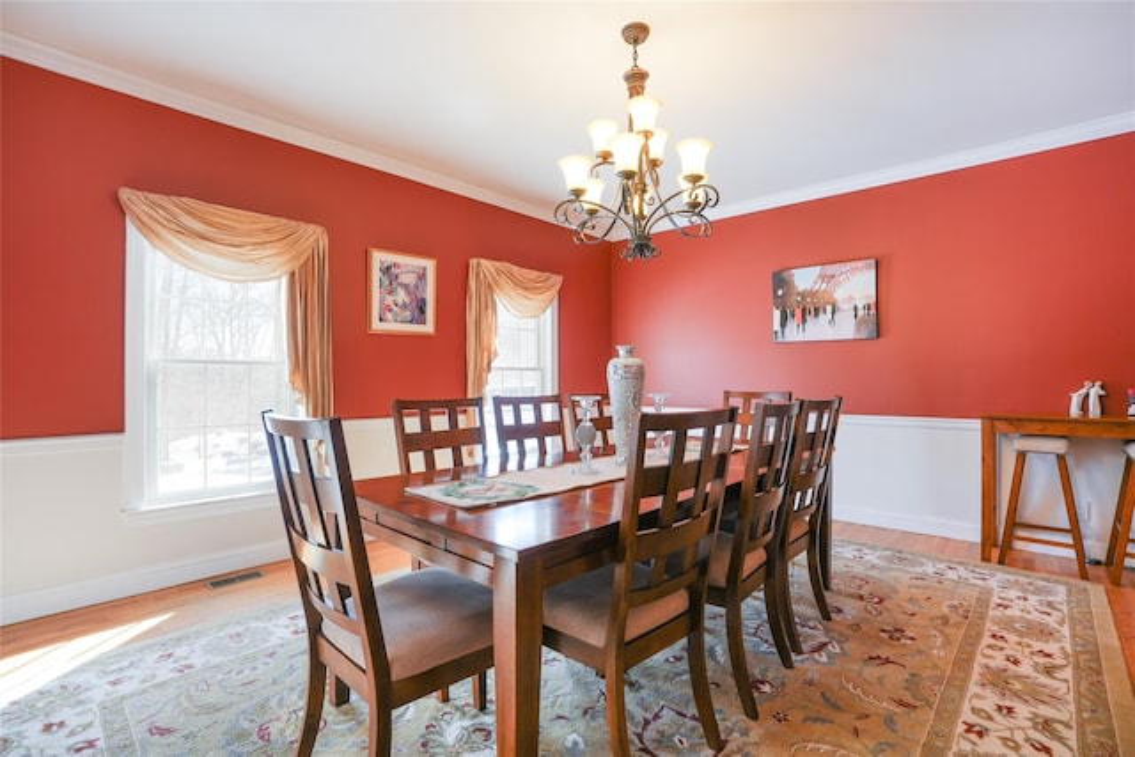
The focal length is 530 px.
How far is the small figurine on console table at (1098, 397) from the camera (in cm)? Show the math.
Edge pixels: (1098, 380), (1095, 418)
True size ~ 22.6 cm
Size in the image = sqrt((1098 - 1095)**2 + (418 - 380)**2) = 38 px
Distance from the camera = focal length * true size / size in the image = 530 * 22.6 / 38 = 315.2 cm
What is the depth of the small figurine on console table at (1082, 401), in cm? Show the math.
Edge pixels: (1083, 382), (1075, 418)
True size ~ 22.2 cm
Size in the image = sqrt((1083 - 1075)**2 + (418 - 382)**2) = 37 px
Distance from the camera = focal length * true size / size in the image = 530 * 22.2 / 37 = 318.0 cm
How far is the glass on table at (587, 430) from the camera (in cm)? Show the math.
Edge pixels: (585, 398), (585, 471)
True size ~ 30.9 cm
Size in the image = 471 - 398 = 73 px
Distance from the camera = focal length * true size / size in the image = 530 * 30.9 / 73 = 224.3 cm
